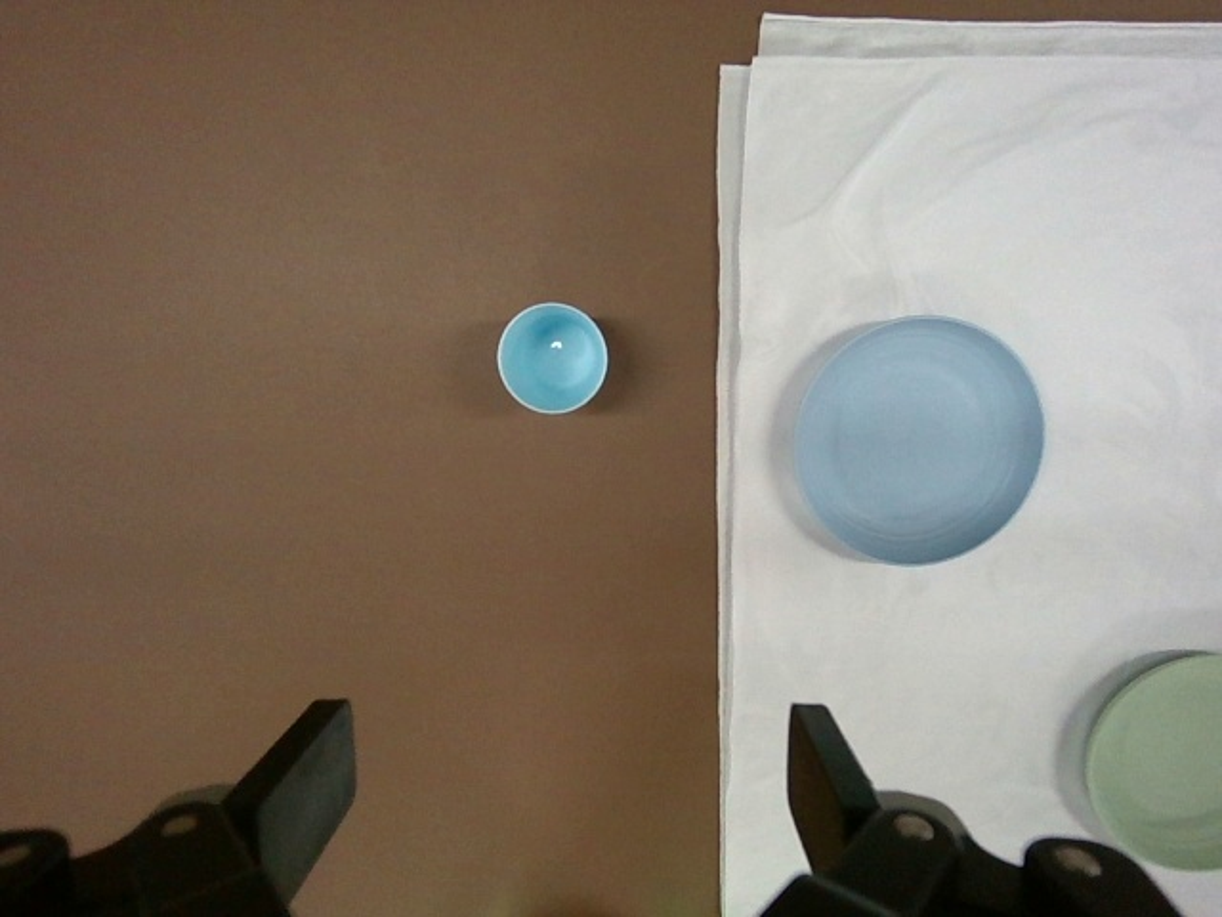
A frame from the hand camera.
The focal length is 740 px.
> How far should the jaws open to grab the cup?
8.2 centimeters
> Tell me how wide the blue plate is.
19.9 centimeters
> I'd like to know the distance between the blue plate located at (917, 438) and the cup located at (552, 358).
29.9 centimeters
